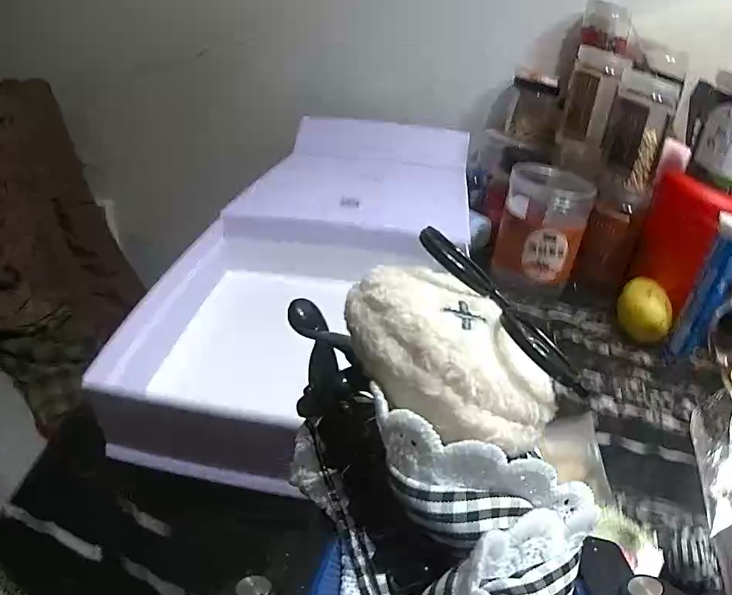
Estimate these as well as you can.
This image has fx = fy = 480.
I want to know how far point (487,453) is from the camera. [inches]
2.9
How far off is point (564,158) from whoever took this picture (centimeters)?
47.4
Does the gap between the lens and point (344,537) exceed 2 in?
yes
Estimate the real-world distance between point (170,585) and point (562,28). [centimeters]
67.3
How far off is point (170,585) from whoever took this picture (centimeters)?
19.7
